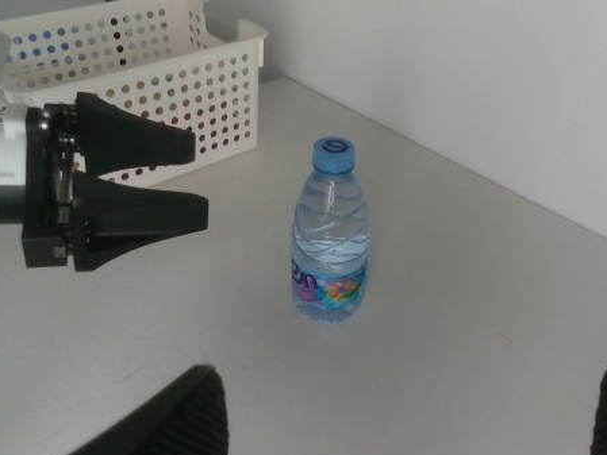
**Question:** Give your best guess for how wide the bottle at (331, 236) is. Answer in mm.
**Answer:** Around 59 millimetres.

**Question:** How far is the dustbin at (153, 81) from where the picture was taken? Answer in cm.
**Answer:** Around 58.6 centimetres.

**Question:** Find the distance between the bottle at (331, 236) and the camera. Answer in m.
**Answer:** Around 0.462 metres.

